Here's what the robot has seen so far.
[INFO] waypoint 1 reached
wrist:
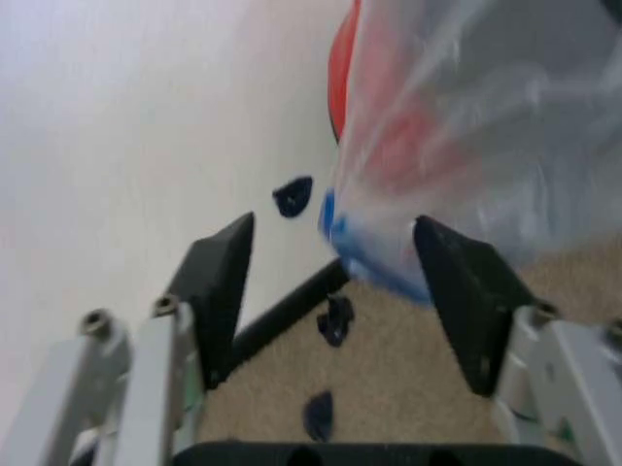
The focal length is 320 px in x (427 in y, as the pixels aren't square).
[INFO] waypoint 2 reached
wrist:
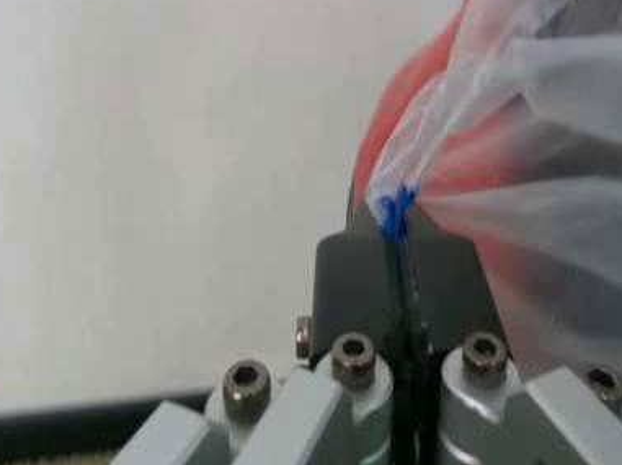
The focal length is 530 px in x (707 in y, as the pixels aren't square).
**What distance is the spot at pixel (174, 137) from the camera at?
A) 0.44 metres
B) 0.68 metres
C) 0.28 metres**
A

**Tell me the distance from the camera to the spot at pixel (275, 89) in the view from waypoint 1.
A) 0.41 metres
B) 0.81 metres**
A

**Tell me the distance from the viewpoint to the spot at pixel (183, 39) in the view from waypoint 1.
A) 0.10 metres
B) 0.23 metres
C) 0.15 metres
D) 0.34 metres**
D

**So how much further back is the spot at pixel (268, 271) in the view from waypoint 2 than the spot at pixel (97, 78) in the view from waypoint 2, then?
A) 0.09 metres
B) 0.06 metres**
A

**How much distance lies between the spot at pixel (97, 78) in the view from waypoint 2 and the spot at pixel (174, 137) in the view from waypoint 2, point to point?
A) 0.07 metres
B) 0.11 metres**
A

